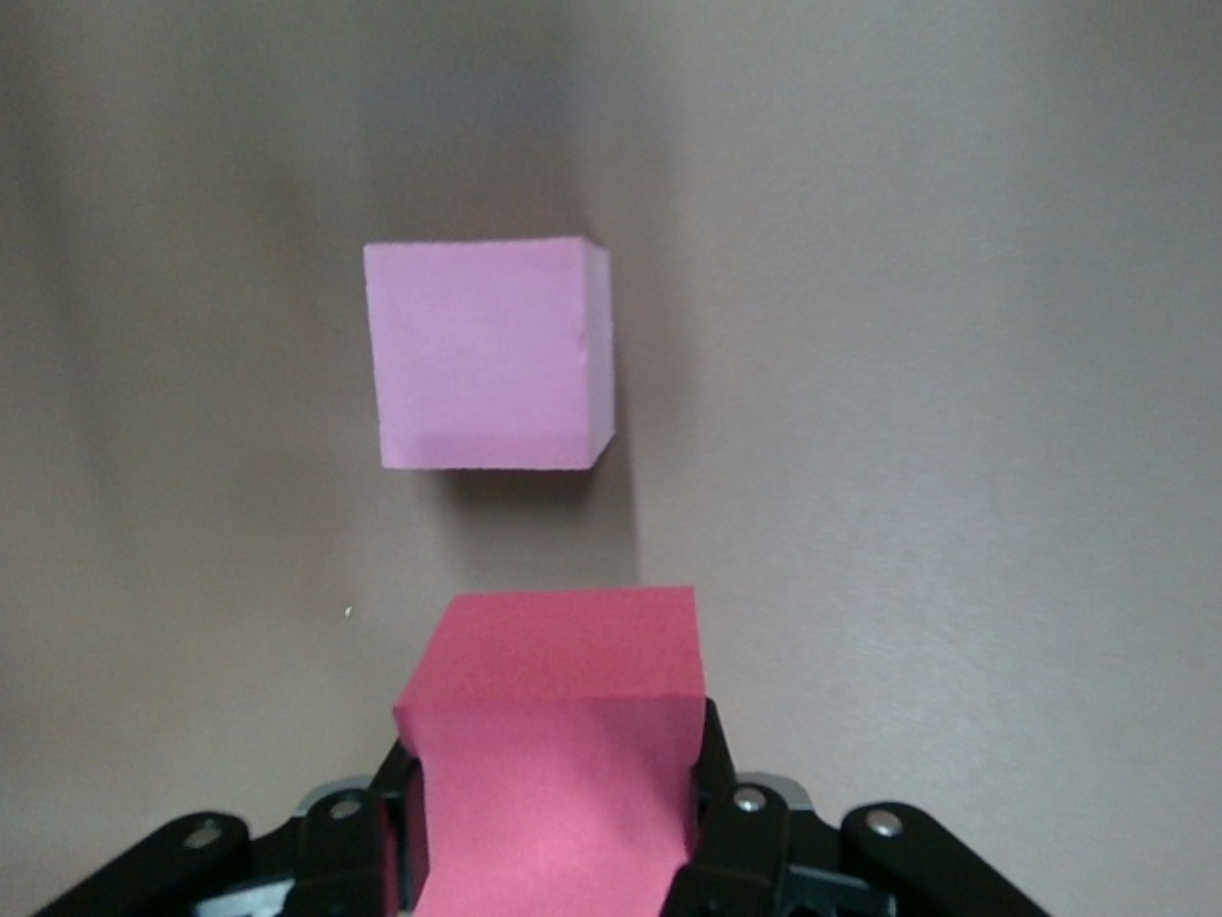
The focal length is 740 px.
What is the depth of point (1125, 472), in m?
0.237
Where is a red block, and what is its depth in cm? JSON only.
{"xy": [556, 734], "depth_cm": 13.7}
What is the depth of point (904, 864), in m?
0.097
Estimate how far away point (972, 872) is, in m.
0.096
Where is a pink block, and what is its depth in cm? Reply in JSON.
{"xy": [493, 352], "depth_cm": 20.0}
